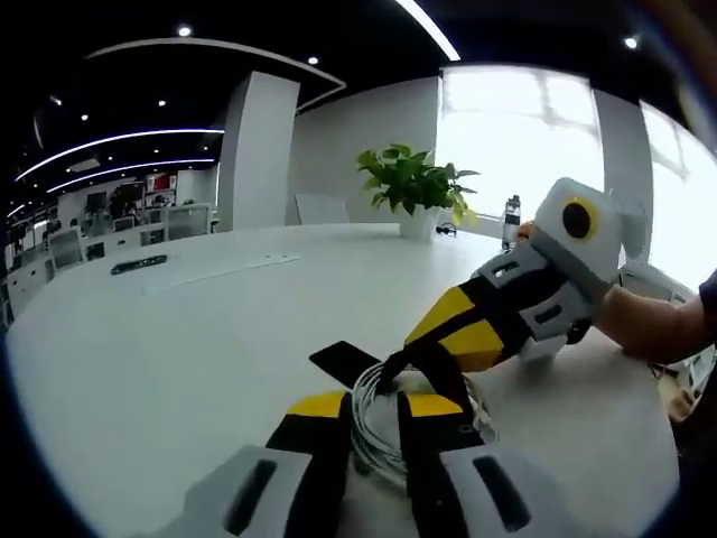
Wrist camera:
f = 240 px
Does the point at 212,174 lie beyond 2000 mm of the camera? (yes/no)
yes
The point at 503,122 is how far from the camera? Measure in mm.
1614 mm
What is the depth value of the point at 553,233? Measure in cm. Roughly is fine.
13 cm
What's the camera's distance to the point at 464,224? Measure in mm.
2104 mm
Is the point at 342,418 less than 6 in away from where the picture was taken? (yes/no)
yes
